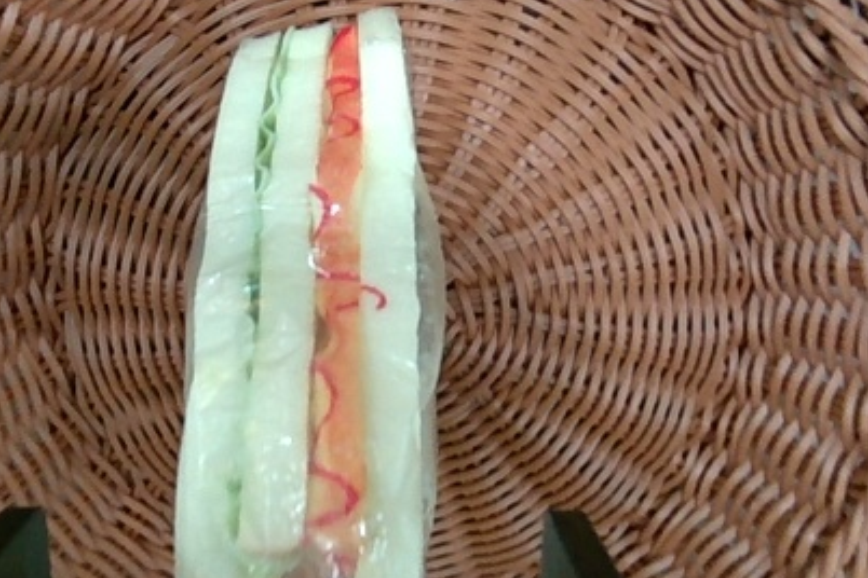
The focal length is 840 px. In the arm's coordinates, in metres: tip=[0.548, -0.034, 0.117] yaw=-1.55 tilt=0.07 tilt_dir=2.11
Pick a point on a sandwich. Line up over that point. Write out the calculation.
Sandwich: pixel (309, 374)
Where the gripper would land: (302, 522)
Gap right in the picture: about 0.001 m
Gap up in the picture: about 0.026 m
Picture right, in the arm's axes = (cos(yaw), sin(yaw)) = (cos(-1.55), sin(-1.55)) = (0.021, -1.000)
Picture up, in the arm's axes = (-sin(yaw), cos(yaw)) = (1.000, 0.021)
Move = gap right * picture right + gap up * picture up = 0.001 * (0.021, -1.000) + 0.026 * (1.000, 0.021) = (0.026, 0.000) m
New position = tip + move = (0.548, -0.034) + (0.026, 0.000) = (0.574, -0.034) m
Length of the move = sqrt(0.026^2 + 0.000^2) = 0.026 m
Already lined up (within 0.02 m)? 0.026 >= 0.02, so no
